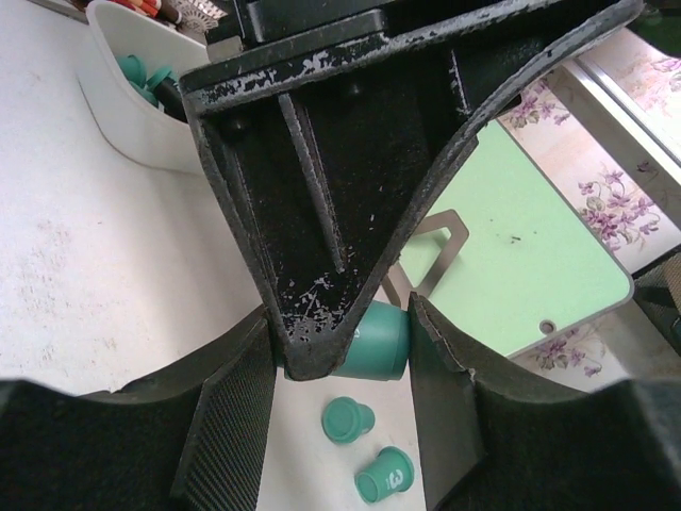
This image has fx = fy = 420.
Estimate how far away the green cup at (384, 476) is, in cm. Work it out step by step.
Actual size: about 3.2 cm
Edge pixels: (371, 463), (399, 491)
Size in pixels = sqrt((399 - 371)^2 + (491 - 463)^2) = 40 px
Depth = focal length * actual size / size in pixels = 420 * 3.2 / 40 = 33.6 cm
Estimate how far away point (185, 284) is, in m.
0.34
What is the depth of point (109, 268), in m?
0.29
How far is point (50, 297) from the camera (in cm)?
25.4
